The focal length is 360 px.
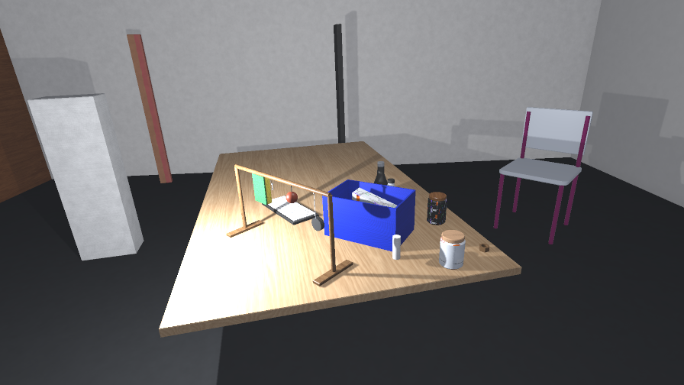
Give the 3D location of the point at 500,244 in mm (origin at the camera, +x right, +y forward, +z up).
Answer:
(1098, 2528, -363)

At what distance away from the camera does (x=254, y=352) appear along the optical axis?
1696 mm

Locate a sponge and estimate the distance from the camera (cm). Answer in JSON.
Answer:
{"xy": [262, 189], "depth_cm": 133.7}

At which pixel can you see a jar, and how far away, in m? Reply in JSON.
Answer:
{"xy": [437, 208], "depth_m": 1.461}

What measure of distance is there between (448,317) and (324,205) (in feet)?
3.192

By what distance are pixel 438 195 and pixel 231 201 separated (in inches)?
39.47

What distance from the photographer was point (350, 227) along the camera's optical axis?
4.494ft

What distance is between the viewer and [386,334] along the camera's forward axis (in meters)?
1.775

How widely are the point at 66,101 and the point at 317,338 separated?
201.8cm

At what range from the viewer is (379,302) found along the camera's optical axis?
2.002 metres

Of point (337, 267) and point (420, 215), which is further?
point (420, 215)

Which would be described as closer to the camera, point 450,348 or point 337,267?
point 337,267

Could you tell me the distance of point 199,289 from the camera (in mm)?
1139

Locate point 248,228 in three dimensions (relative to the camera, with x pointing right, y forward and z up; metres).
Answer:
(-0.387, 1.508, -0.147)

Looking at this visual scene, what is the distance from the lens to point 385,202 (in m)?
1.391

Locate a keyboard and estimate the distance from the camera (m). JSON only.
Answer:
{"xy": [291, 210], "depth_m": 1.645}

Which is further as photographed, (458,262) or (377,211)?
(377,211)

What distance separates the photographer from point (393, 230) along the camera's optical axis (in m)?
1.279

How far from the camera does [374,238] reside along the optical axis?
1.332 metres

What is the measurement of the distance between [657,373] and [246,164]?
7.656 ft
